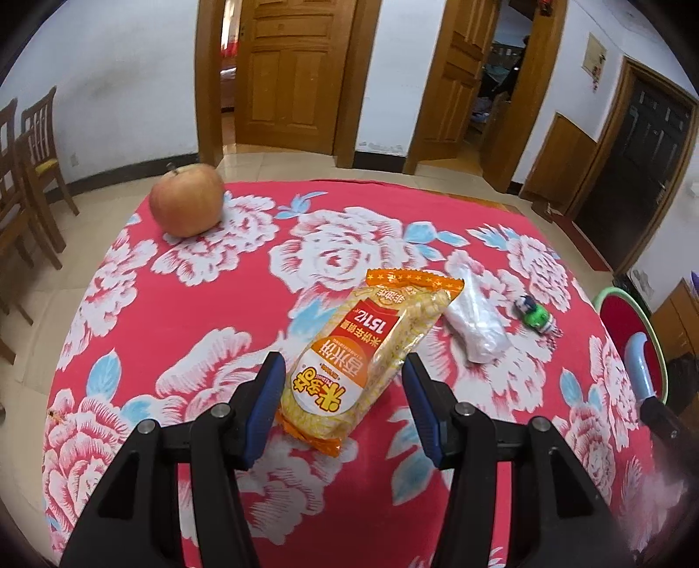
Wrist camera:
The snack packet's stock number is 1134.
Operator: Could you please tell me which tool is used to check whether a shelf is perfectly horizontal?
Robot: A spirit level
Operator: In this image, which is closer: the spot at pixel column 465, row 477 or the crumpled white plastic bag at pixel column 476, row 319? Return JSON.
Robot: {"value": "spot at pixel column 465, row 477"}
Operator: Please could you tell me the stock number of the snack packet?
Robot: 1134
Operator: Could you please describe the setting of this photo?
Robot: It is an indoor room of a home, with white walls, wooden doors and a tiled floor.
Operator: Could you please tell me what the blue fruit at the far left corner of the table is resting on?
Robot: The fruit is actually brownish rather than blue, and it is resting on the floral tablecloth.
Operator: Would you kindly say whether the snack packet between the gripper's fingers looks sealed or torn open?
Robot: It looks sealed.
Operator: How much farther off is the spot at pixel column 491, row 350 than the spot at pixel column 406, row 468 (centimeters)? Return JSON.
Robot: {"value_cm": 2.7}
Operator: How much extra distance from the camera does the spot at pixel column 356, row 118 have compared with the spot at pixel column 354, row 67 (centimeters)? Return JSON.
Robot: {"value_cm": 24.5}
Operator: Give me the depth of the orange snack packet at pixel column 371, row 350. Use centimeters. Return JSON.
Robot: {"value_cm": 10.7}
